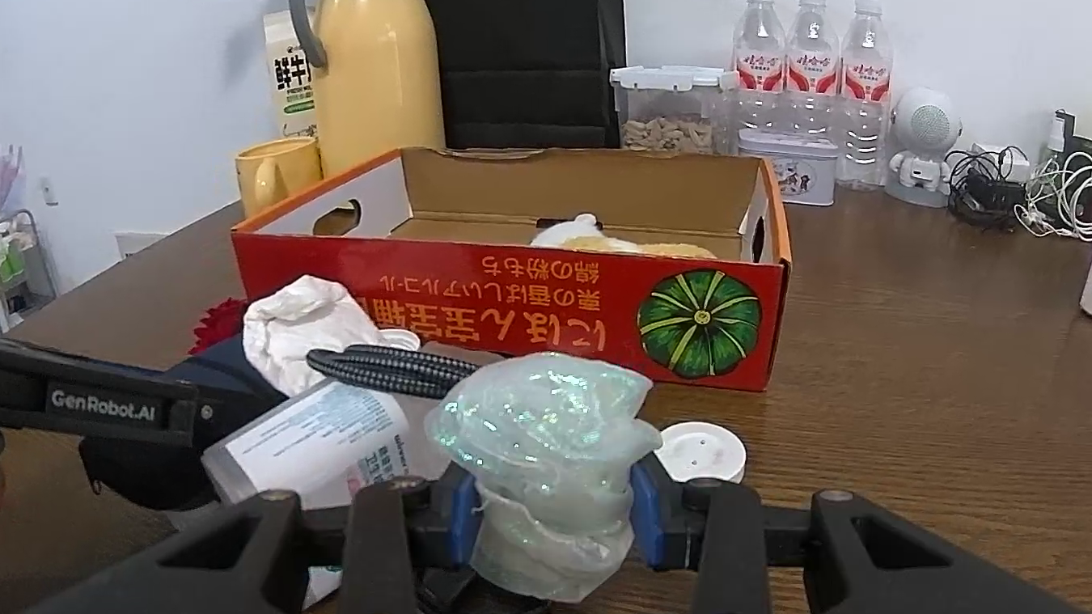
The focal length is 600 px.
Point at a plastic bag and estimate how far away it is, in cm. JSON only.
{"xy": [548, 432], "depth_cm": 12.9}
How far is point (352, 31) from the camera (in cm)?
52.6
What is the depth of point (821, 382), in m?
0.300
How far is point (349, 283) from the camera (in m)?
0.331
